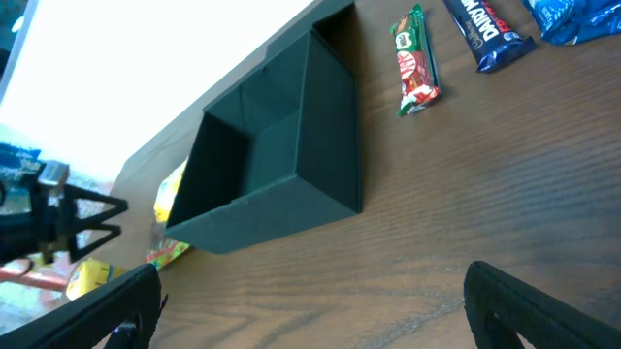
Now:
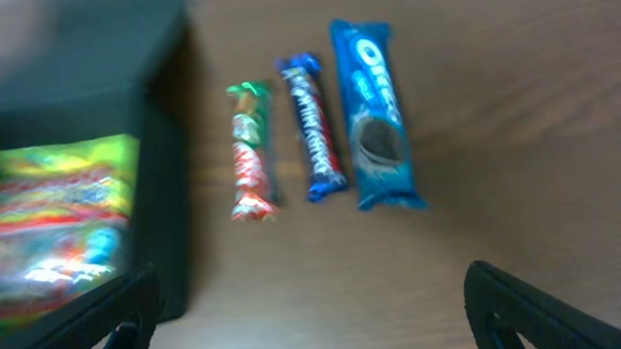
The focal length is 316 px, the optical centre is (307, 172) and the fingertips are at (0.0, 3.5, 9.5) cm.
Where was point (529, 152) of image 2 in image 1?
out of view
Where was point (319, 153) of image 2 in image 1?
[485, 24]
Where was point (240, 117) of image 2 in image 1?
[397, 36]
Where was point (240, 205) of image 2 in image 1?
[405, 98]
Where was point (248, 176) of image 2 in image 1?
[410, 70]
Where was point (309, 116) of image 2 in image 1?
[469, 2]
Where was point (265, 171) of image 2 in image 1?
[426, 67]
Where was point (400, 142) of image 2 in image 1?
out of view
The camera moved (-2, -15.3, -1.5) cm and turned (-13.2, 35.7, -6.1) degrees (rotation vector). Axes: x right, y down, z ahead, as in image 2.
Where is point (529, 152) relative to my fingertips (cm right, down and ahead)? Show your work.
Same point in image 1: out of view, so can't triangulate
Estimated depth ≈ 26.8 cm
Right of the camera ≈ 19.1 cm
Down from the camera ≈ -1.7 cm
Offset = (right, down, depth) - fingertips = (19.1, -1.7, 26.8) - (0.0, 3.5, 9.5) = (19.1, -5.2, 17.3) cm
If I closed now, would that point be between the fingertips? no
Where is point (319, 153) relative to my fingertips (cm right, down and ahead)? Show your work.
Same point in image 1: (485, 24)
Lens distortion: small
Corrected for the turn = (485, 24) rotated by (13.2, -35.7, 6.1) degrees = (297, -37)
Shift in y = -37 - 153 = -190 px
Pixels from centre = -37 - 172 = -209 px
Depth = (focal length · move down - pixels from centre · move ahead) / shift = (316 · (-15.3) - (-209) · (-1.5)) / (-190) = (-4834.8 - 313.5) / (-190) = -5148.3 / (-190) = 27.1 cm
Right of the camera = (x - centre x) · depth / focal length = (319 - 307) · 27.1 / 316 = 1.0 cm
Down from the camera = (y - centre y) · depth / focal length = (153 - 172) · 27.1 / 316 = -1.6 cm
Offset = (right, down, depth) - fingertips = (1.0, -1.6, 27.1) - (0.0, 3.5, 9.5) = (1.0, -5.1, 17.6) cm
If I closed now, would that point be between the fingertips? no
